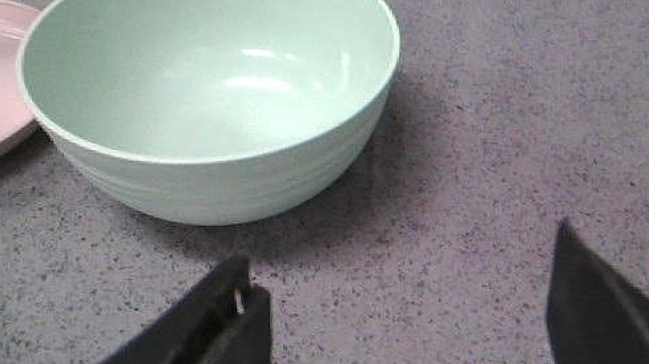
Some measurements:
(1) Could the fingertips reach the bowl at column 212, row 81 by traveling at most 600 mm in a straight line? (yes/no)
Solution: Yes
(2) Would a person carrying the bowl at column 212, row 81 over to the plate at column 1, row 120 have to move it toward the right or the left side of the photo?
Solution: Left
